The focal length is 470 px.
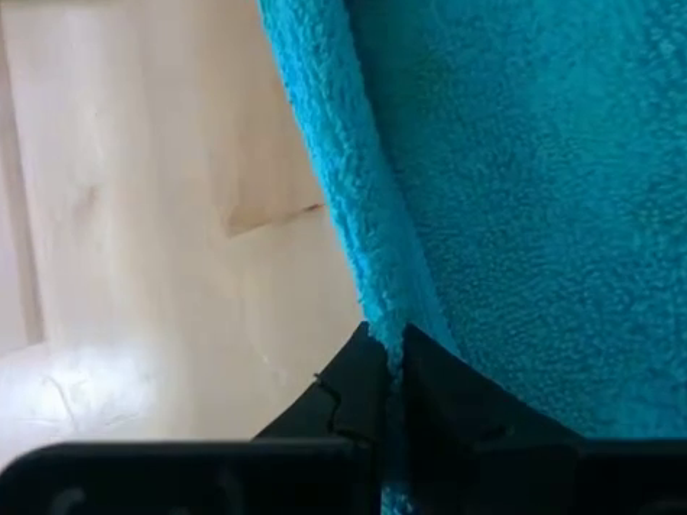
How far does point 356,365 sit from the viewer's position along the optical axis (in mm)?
82

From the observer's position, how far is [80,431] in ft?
0.544

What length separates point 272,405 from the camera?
0.137 meters

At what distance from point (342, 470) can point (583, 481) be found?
0.018 metres

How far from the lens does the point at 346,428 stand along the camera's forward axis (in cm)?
6.0

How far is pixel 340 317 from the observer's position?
131 millimetres

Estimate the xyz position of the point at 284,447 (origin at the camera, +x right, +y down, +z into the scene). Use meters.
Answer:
(-0.004, 0.014, 0.035)

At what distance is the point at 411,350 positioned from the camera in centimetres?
8.9

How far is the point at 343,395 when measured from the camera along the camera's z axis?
70 millimetres

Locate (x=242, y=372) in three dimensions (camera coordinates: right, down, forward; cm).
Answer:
(-3.1, 3.5, 14.2)

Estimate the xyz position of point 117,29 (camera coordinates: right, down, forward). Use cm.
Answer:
(-8.0, -8.1, 16.6)

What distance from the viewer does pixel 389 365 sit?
0.293 feet

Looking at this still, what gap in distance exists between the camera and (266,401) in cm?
13.8

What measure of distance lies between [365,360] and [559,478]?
0.159ft
